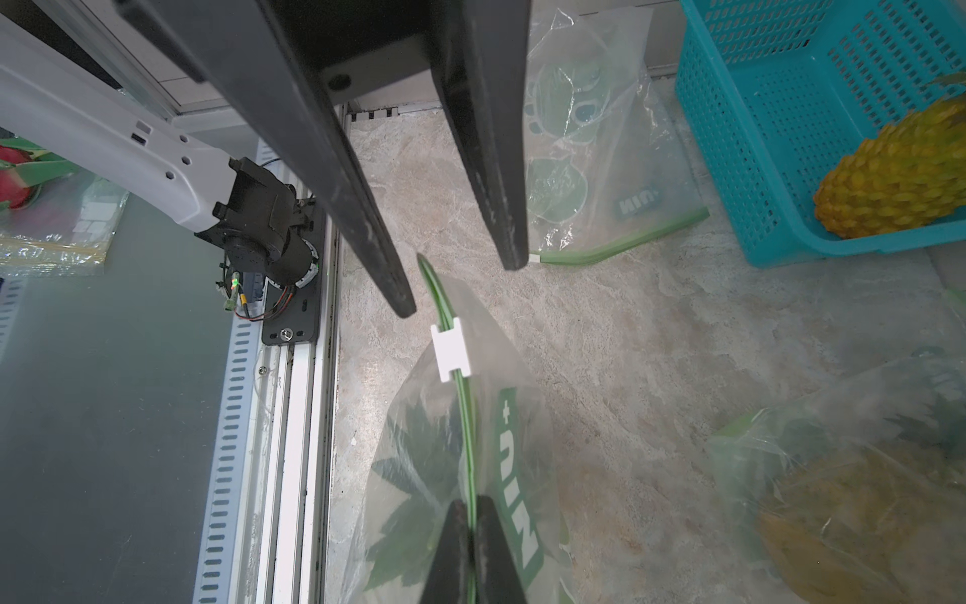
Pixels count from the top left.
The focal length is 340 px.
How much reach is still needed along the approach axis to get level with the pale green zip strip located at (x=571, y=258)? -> About 13.8 in along the axis.
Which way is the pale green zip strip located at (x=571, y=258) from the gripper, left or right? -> Right, as far as I can tell.
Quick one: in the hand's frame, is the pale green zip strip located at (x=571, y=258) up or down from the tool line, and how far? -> Go 1.5 in down.
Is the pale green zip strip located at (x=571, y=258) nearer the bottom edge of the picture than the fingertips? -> No.
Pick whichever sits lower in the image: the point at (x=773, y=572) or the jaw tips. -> The point at (x=773, y=572) is lower in the image.
